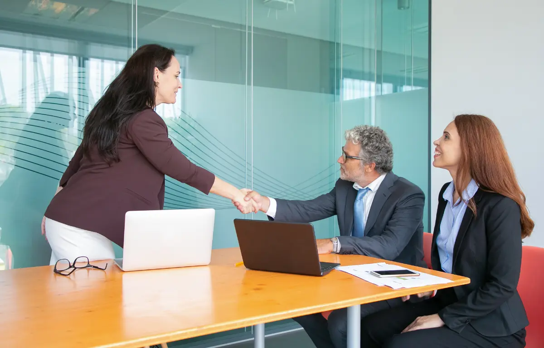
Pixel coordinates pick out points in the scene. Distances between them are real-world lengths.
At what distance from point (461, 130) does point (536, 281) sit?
700 mm

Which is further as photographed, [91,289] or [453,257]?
[453,257]

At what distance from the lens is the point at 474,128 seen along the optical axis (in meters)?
2.09

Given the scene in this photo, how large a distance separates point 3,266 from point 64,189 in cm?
114

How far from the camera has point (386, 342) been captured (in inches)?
80.5

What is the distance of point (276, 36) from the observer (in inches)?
158

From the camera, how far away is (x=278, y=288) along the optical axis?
1.60 meters

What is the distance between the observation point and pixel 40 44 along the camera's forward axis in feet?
10.1

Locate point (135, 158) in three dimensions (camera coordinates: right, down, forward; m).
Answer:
(-0.62, -0.07, 2.26)

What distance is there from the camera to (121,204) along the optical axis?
220cm

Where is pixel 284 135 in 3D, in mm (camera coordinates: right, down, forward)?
(105, -310, 4051)

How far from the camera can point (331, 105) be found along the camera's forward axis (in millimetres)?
4293

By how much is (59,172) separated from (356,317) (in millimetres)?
2254

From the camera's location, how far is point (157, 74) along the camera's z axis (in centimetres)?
244

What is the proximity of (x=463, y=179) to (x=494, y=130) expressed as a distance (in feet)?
0.77

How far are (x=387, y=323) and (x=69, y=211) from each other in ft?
4.83

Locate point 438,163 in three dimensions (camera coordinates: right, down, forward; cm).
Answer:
(75, -5, 226)

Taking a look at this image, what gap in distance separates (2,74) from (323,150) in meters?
2.44

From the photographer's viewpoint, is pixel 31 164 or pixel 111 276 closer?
pixel 111 276

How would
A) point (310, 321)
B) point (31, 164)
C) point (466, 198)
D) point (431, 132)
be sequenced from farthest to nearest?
1. point (431, 132)
2. point (31, 164)
3. point (310, 321)
4. point (466, 198)

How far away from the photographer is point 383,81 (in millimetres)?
4668

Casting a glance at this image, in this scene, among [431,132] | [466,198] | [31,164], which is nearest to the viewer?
[466,198]

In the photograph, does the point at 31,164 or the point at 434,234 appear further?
the point at 31,164
